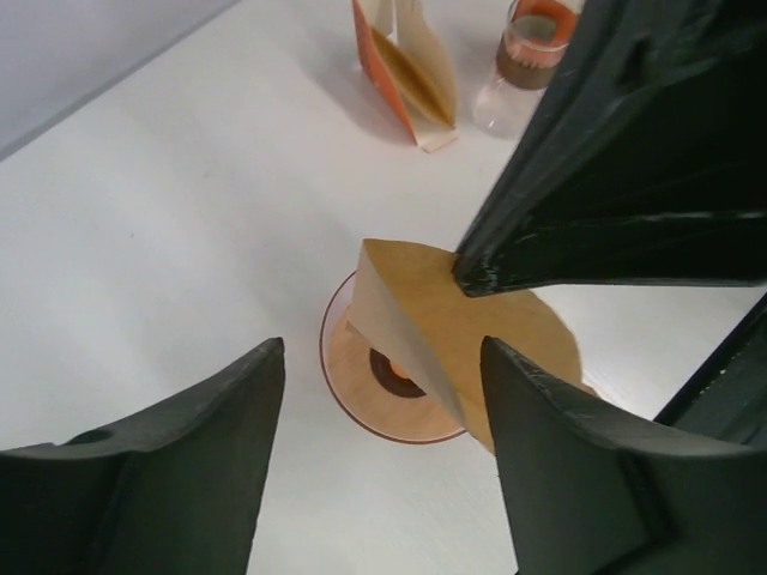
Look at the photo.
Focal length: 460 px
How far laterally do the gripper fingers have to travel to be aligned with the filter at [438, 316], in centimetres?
right by 1.6

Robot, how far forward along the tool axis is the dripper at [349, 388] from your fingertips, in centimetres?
7.2

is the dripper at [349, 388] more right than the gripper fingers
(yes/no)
No

